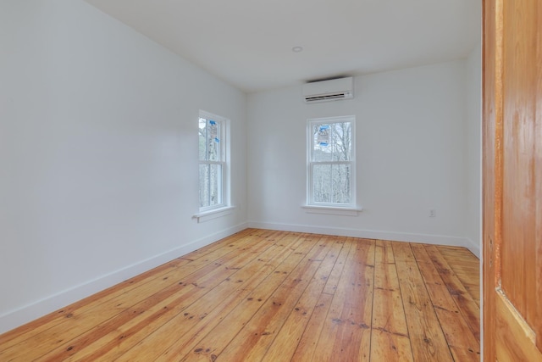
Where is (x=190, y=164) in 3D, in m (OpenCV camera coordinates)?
(-1.06, -0.21, 3.37)

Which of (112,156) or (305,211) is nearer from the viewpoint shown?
(112,156)

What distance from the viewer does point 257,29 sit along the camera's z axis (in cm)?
262

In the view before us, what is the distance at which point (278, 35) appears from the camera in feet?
8.97

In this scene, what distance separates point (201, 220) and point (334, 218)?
2094mm

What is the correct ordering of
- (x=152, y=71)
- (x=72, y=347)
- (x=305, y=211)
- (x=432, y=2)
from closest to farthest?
1. (x=72, y=347)
2. (x=432, y=2)
3. (x=152, y=71)
4. (x=305, y=211)

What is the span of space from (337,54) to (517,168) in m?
3.13

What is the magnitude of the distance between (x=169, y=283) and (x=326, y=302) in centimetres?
146

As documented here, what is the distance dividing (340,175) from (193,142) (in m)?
2.36

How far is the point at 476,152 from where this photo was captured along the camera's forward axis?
3023 millimetres

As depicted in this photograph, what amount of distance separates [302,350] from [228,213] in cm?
290

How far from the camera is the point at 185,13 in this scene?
2.35 meters

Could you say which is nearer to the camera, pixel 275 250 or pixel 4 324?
pixel 4 324

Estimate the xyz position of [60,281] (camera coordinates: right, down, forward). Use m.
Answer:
(-1.65, 0.79, 1.98)

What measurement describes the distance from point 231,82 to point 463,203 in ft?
12.6

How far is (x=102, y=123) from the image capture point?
90.1 inches

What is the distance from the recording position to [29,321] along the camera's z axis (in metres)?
1.79

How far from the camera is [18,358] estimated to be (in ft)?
4.75

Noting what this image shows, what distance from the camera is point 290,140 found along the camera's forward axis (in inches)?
175

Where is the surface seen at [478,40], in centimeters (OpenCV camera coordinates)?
(234, -159, 287)

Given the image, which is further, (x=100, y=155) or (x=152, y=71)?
(x=152, y=71)

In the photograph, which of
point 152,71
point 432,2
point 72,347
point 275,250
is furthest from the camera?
point 275,250

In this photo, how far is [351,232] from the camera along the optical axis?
405 cm
